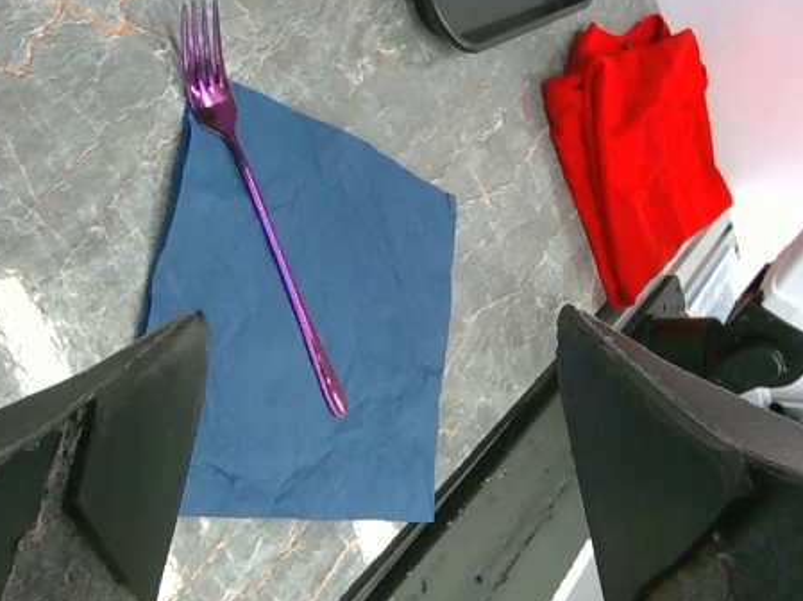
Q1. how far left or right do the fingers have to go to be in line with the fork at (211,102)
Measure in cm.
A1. 7.9 to the left

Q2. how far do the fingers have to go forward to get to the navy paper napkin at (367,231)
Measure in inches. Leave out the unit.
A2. 6.8

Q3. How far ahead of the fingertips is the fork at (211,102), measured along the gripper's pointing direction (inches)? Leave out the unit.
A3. 6.9

